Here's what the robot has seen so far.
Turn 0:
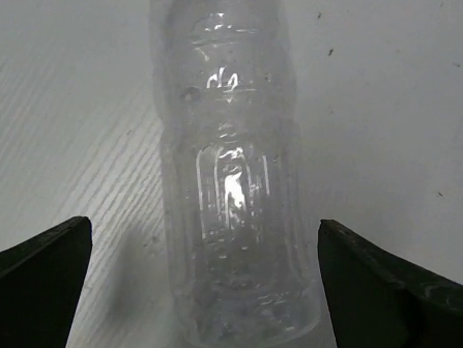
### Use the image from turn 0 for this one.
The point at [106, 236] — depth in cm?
20.3

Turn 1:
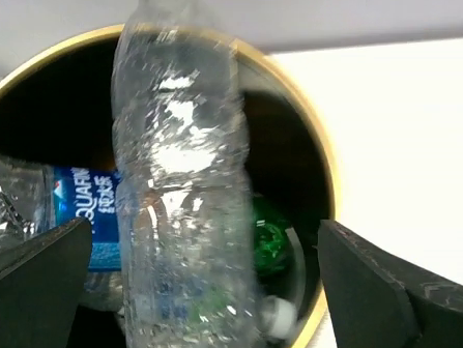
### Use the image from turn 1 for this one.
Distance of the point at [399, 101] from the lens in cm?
49.1

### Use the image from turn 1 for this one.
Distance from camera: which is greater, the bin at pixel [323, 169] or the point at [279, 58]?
point at [279, 58]

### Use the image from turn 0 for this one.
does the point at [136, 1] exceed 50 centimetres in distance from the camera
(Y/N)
N

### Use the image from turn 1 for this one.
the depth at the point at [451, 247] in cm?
42.4

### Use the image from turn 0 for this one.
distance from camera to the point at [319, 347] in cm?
20.8

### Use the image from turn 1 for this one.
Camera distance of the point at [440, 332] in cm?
6.7

